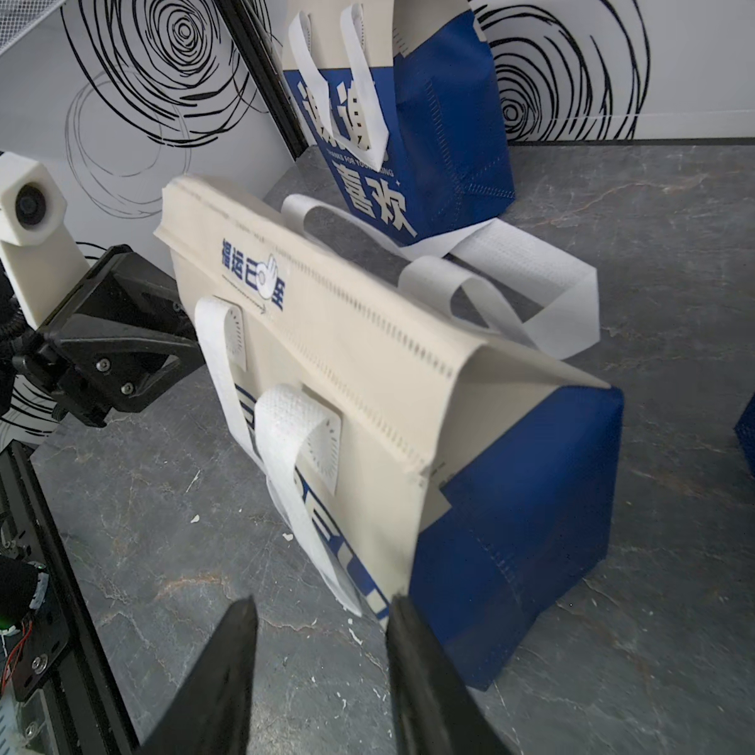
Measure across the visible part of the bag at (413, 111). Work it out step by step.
Real size ≈ 20.5 cm
Edges: (310, 128), (499, 98)
Apparent size = √((499 - 310)² + (128 - 98)²) = 191 px
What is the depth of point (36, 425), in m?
0.71
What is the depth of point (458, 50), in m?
0.36
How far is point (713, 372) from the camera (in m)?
0.30
